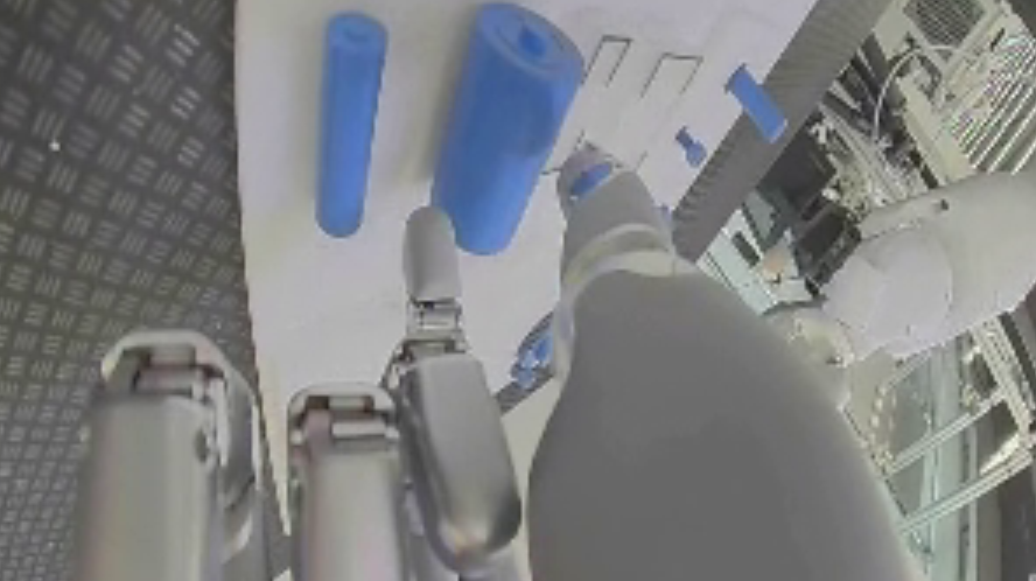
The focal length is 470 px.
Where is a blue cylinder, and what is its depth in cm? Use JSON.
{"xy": [358, 43], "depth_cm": 9.0}
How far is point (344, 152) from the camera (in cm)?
10.6
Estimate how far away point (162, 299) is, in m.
0.112
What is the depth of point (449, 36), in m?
0.122
